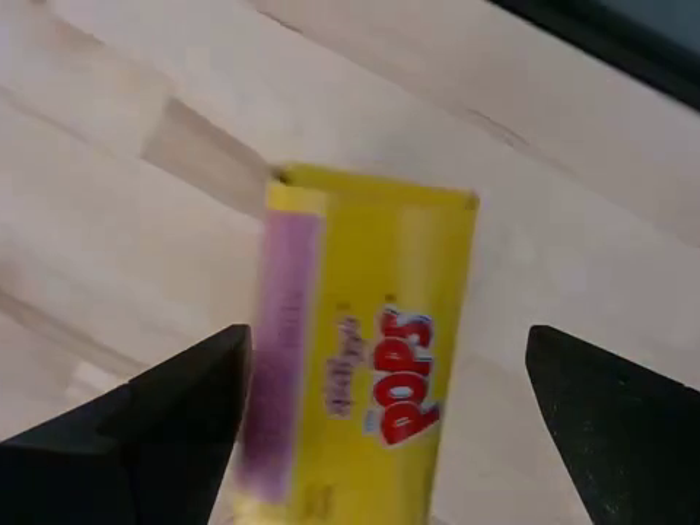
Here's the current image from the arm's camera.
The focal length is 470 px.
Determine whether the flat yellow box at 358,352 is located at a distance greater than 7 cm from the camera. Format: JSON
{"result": true}
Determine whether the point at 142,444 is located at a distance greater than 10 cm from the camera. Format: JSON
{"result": false}
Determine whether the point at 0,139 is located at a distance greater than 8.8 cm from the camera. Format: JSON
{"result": true}
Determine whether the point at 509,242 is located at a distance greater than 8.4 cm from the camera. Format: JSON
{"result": true}
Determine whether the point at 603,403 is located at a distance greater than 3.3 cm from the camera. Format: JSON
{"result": true}
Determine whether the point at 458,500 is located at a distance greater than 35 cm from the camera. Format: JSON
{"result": false}
